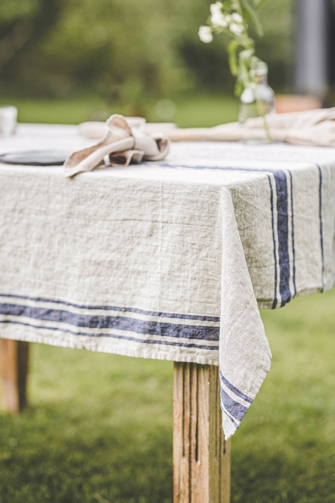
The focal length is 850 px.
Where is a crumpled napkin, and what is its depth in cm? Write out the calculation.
Pixel: (118, 148)
Opposite edges: (64, 163), (166, 136)
Size in the image = sqrt((166 - 64)^2 + (163 - 136)^2) = 106 px
True size: about 19.0 cm
Depth = focal length * true size / size in the image = 850 * 19.0 / 106 = 152.4 cm
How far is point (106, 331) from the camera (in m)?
1.434
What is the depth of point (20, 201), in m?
1.477
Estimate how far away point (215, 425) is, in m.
1.462
